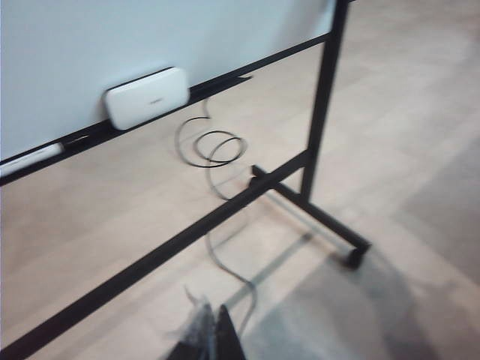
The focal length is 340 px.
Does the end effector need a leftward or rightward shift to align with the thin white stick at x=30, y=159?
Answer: I'm going with left.
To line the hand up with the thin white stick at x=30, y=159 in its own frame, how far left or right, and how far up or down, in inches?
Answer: The gripper should go 10.8 in left and 4.4 in down.
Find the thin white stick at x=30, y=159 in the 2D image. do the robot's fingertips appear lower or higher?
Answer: In the 2D image, the robot's fingertips appear lower than the thin white stick at x=30, y=159.
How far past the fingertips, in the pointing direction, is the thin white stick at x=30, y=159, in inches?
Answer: The thin white stick at x=30, y=159 is 13.2 in ahead.
